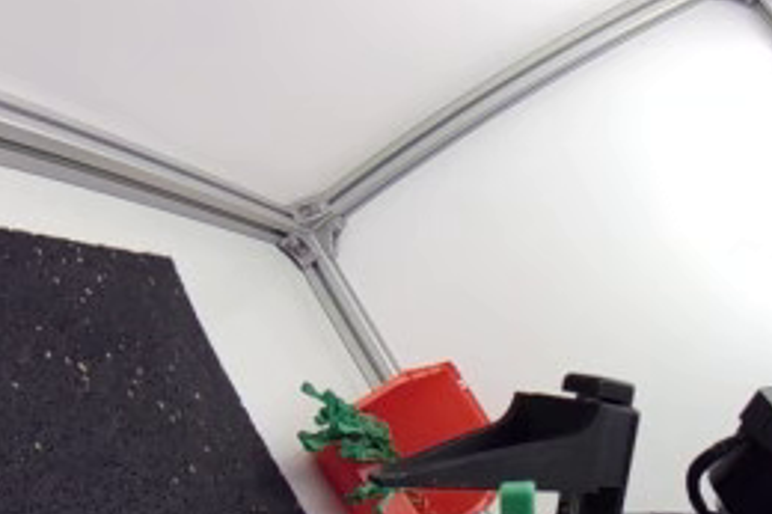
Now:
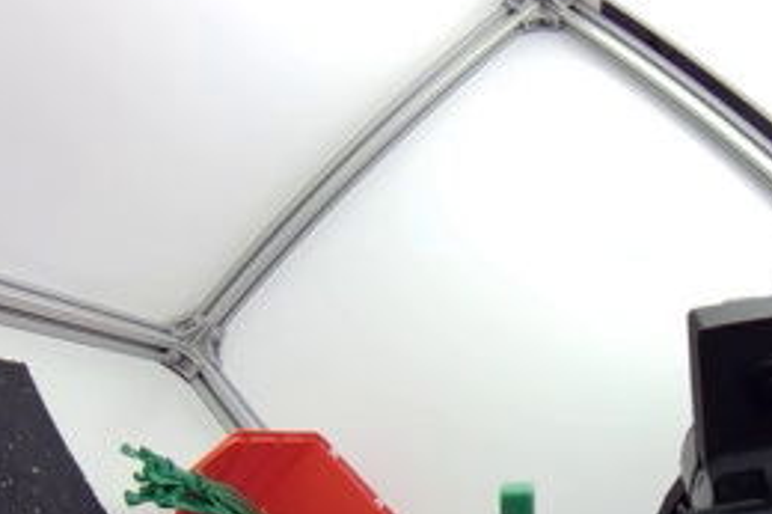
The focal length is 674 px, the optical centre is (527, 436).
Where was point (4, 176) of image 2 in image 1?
[175, 45]
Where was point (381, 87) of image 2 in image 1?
[566, 16]
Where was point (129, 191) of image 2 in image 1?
[299, 77]
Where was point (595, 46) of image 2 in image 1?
out of view
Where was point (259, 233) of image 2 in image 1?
[405, 132]
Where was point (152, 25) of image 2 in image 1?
out of view
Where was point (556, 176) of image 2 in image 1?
[721, 155]
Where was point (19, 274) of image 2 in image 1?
[160, 147]
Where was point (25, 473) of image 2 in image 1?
[190, 402]
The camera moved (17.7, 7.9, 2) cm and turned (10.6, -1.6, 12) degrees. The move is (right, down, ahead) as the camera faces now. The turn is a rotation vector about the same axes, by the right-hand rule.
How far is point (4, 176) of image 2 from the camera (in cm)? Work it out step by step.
In image 1: (175, 45)
Lens distortion: too large to triangulate
Depth ≈ 47.7 cm
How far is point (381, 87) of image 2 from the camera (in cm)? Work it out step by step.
In image 1: (566, 16)
Lens distortion: too large to triangulate
Depth ≈ 83.6 cm
